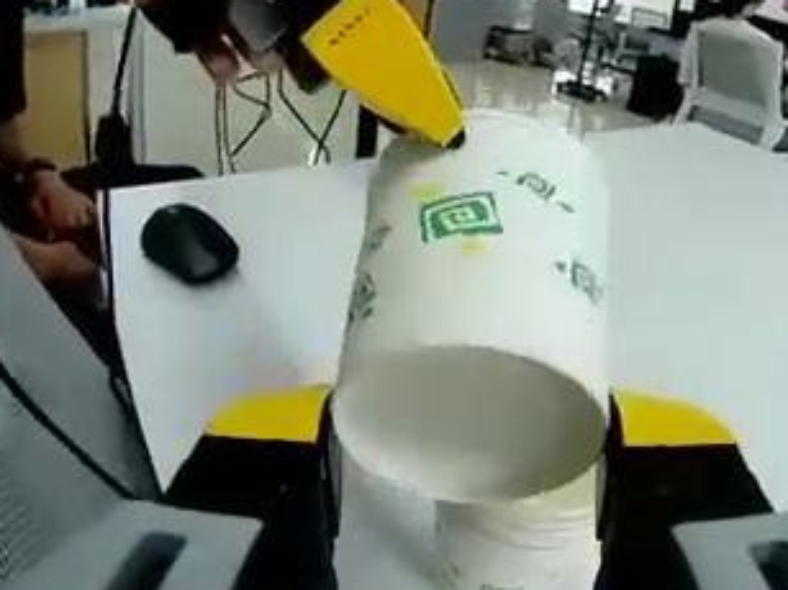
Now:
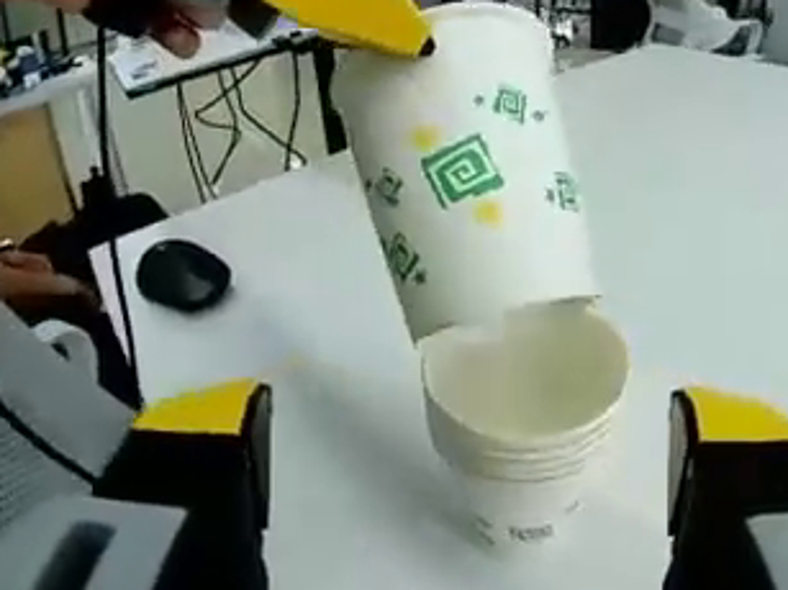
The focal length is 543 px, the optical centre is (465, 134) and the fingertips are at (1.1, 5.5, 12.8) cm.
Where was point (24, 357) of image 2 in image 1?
[10, 287]
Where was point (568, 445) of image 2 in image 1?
[553, 522]
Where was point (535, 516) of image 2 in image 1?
[508, 577]
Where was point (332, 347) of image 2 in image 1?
[324, 351]
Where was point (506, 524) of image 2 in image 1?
[479, 579]
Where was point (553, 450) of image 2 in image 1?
[538, 522]
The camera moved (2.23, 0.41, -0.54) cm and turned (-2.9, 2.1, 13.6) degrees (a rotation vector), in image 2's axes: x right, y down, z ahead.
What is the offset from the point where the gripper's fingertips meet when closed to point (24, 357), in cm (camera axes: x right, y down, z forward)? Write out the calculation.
In image 1: (10, 287)
Lens distortion: too large to triangulate
Depth by eye ≈ 19.3 cm
Right of the camera ≈ -22.9 cm
Down from the camera ≈ 11.6 cm
Offset = (right, down, depth) - fingertips = (-22.9, 11.6, 19.3) - (1.1, 5.5, 12.8) = (-24.0, 6.1, 6.5) cm
Would the fingertips close on that exact spot? no
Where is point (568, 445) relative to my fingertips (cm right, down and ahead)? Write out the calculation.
In image 1: (553, 522)
Lens distortion: too large to triangulate
Depth by eye ≈ 14.8 cm
Right of the camera ≈ 3.2 cm
Down from the camera ≈ 9.8 cm
Offset = (right, down, depth) - fingertips = (3.2, 9.8, 14.8) - (1.1, 5.5, 12.8) = (2.1, 4.3, 2.0) cm
Would the fingertips close on that exact spot? no
